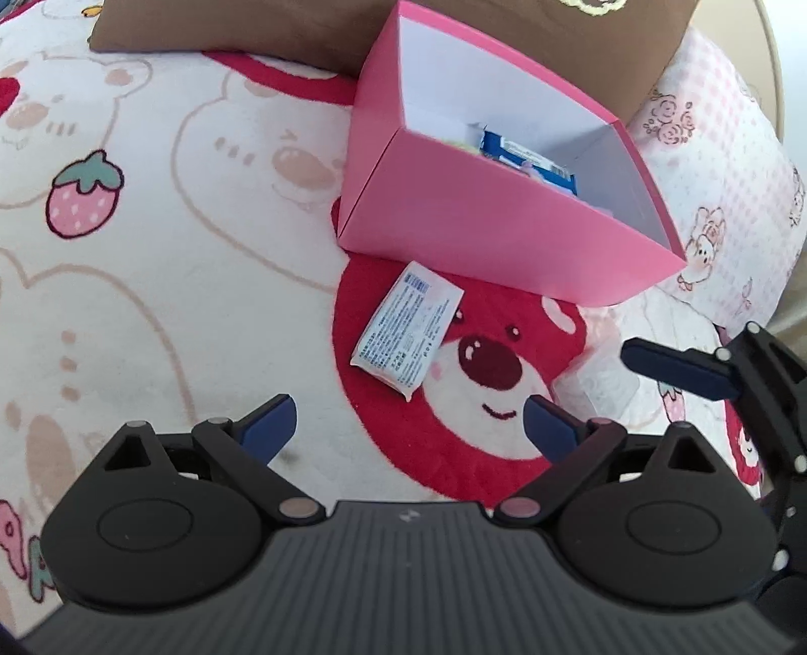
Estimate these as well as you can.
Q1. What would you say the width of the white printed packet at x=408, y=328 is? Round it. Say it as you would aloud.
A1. four centimetres

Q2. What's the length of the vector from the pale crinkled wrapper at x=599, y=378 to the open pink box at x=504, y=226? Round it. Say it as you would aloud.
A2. fifteen centimetres

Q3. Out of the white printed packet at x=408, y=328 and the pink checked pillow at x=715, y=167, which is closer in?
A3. the white printed packet

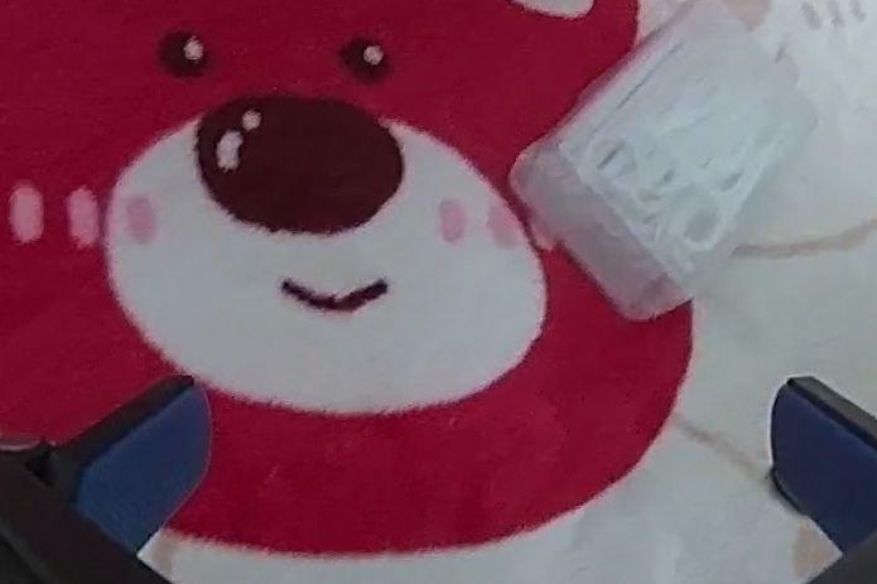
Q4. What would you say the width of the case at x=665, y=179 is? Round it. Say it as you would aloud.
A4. six centimetres

